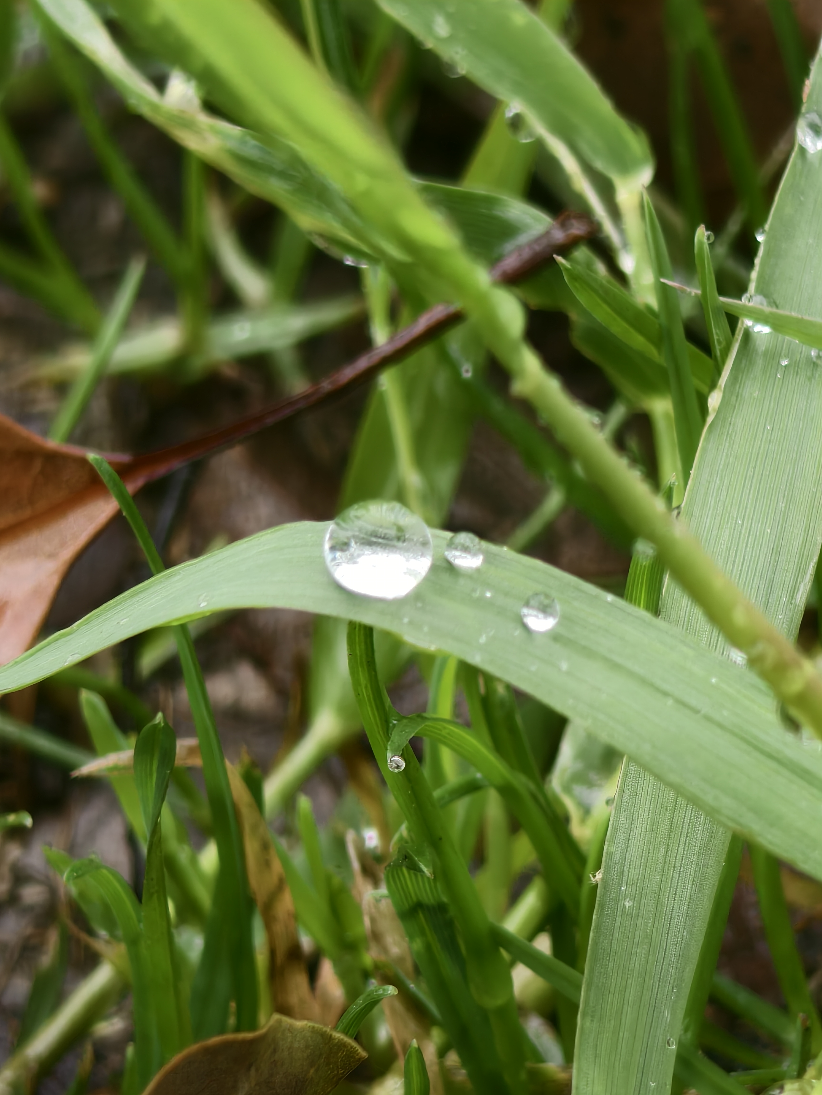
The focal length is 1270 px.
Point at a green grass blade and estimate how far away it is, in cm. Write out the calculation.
Pixel: (212, 783)
Edges: (102, 459), (255, 1024)
Size in pixels = sqrt((255 - 102)**2 + (1024 - 459)**2) = 585 px
Actual size ~ 3.0 cm
Depth = focal length * actual size / size in pixels = 1270 * 3.0 / 585 = 6.5 cm
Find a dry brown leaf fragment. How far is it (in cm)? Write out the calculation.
Pixel: (272, 908)
Edges: (232, 766), (300, 1017)
Size in pixels = sqrt((300 - 232)**2 + (1017 - 766)**2) = 260 px
Actual size ~ 1.4 cm
Depth = focal length * actual size / size in pixels = 1270 * 1.4 / 260 = 6.8 cm
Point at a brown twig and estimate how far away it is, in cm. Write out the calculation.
Pixel: (362, 364)
Edges: (132, 488), (595, 226)
Size in pixels = sqrt((595 - 132)**2 + (488 - 226)**2) = 532 px
Actual size ~ 3.2 cm
Depth = focal length * actual size / size in pixels = 1270 * 3.2 / 532 = 7.6 cm
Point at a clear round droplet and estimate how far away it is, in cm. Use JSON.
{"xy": [378, 550], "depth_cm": 5.4}
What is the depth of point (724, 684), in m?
0.051
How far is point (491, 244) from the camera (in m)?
0.080
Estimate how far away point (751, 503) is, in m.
0.060
